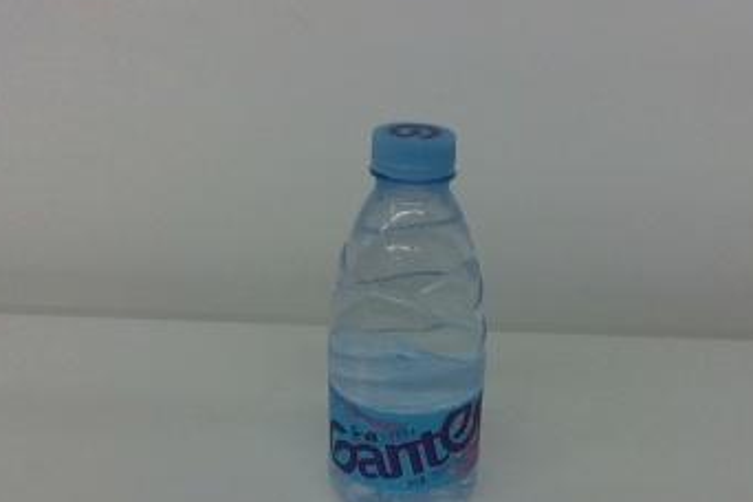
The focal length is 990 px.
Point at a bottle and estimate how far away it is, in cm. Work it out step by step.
Position in the image: (410, 318)
Edges: (331, 325), (485, 325)
Span in the image = 485 − 331 = 154 px
Actual span ≈ 6.3 cm
Distance from the camera = focal length × actual span ÷ span in the image = 990 × 6.3 ÷ 154 = 40.5 cm
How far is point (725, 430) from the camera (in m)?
0.533
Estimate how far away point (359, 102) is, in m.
0.601
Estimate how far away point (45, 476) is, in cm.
45.7
